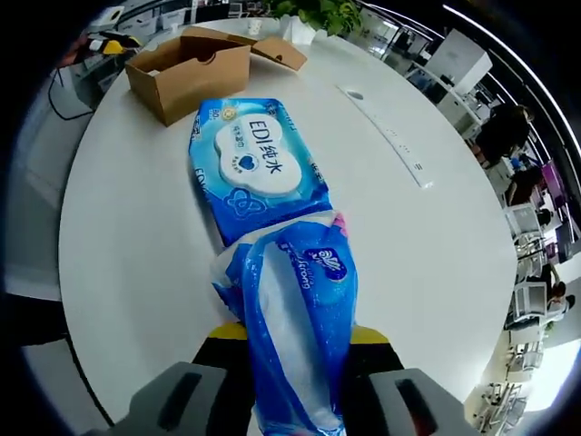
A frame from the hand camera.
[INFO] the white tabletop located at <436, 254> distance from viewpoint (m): 0.23
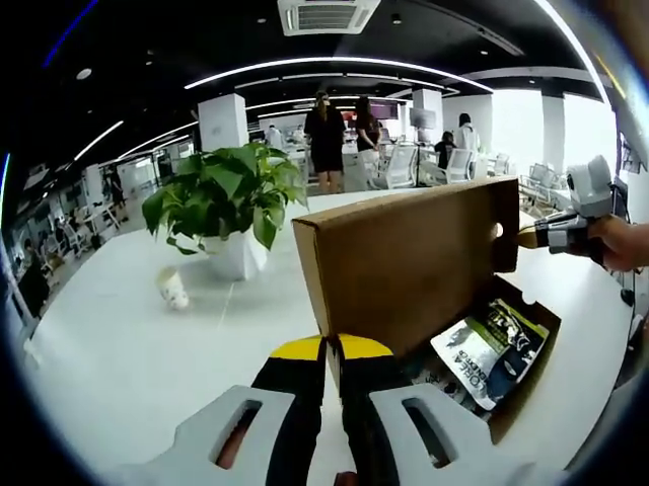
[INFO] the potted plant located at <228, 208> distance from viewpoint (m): 0.35
